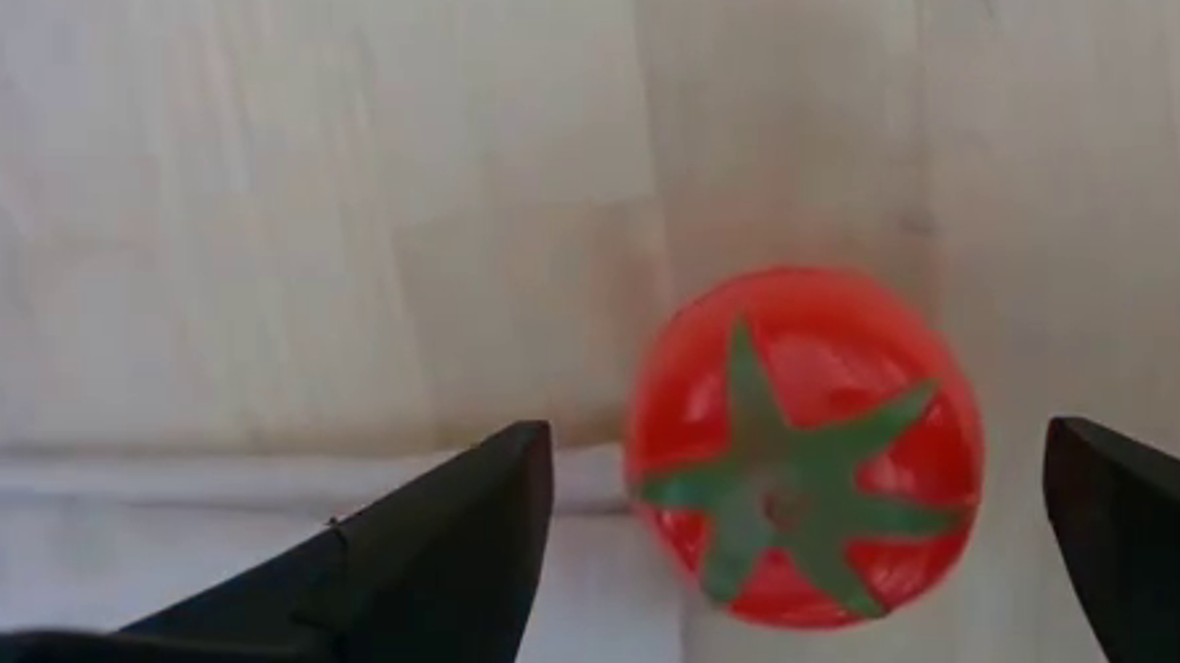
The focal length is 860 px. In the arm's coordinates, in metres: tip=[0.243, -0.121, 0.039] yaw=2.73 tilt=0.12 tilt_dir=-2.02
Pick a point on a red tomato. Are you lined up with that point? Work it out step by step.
Red tomato: pixel (803, 450)
Going straight down, the gripper lands at: (792, 433)
Gap right in the picture ≈ 0.001 m
Gap up in the picture ≈ -0.003 m
Picture right, in the arm's axes = (cos(yaw), sin(yaw)) = (cos(2.73), sin(2.73)) = (-0.916, 0.400)
Picture up, in the arm's axes = (-sin(yaw), cos(yaw)) = (-0.400, -0.916)
Move = gap right × picture right + gap up × picture up = 0.001 × (-0.916, 0.400) + (-0.003) × (-0.400, -0.916) = (0.000, 0.003) m
Target = tip + move = (0.243, -0.121) + (0.000, 0.003) = (0.243, -0.118) m
Distance to move = √(0.000² + 0.003²) = 0.003 m
Lined up (within 0.02 m)? 0.003 < 0.02, so yes
